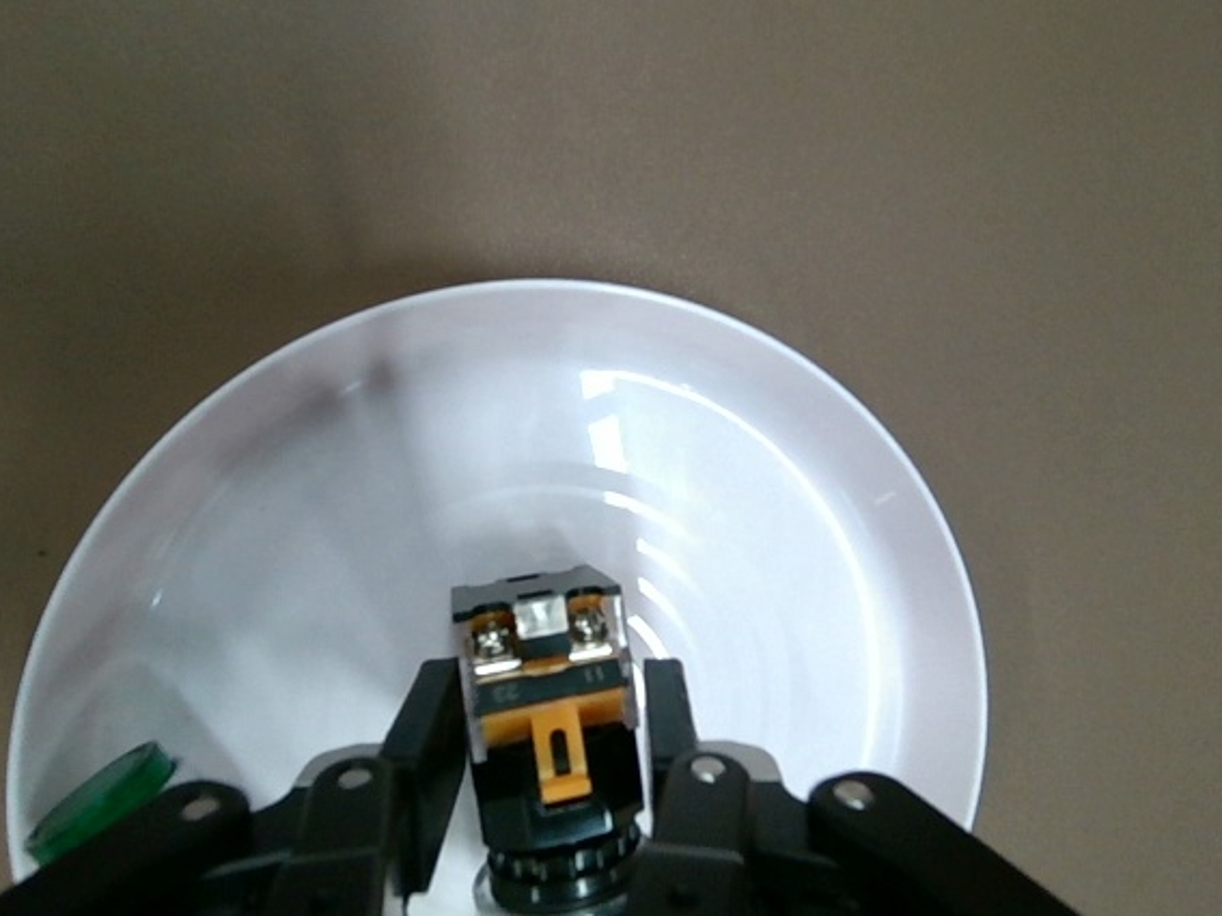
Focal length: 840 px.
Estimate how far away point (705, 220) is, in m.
0.170
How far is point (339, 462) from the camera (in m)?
0.153
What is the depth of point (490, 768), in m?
0.137
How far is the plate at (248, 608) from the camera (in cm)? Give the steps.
Real size ≈ 16.3 cm
Opposite edges: (58, 590), (953, 541)
Size in pixels = √((953 - 58)² + (590 - 541)²) = 896 px
Distance from the camera = focal length · real size / size in pixels = 840 · 16.3 / 896 = 15.3 cm
